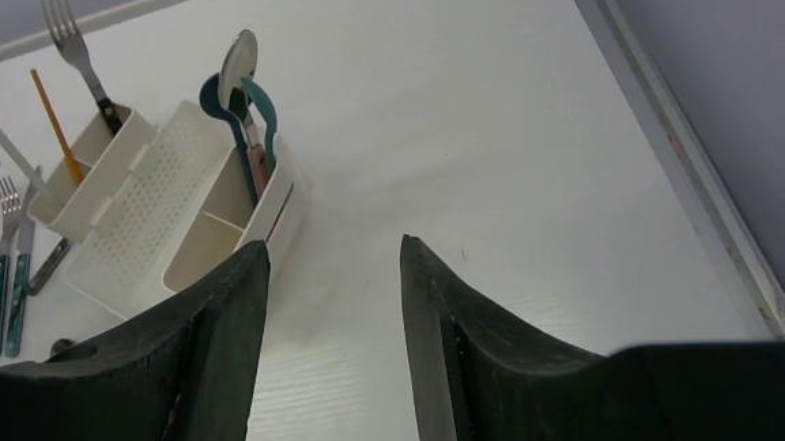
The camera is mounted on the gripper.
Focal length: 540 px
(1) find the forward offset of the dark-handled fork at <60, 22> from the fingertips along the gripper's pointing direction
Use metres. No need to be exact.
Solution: 0.32 m
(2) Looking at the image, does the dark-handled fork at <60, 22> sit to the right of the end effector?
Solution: No
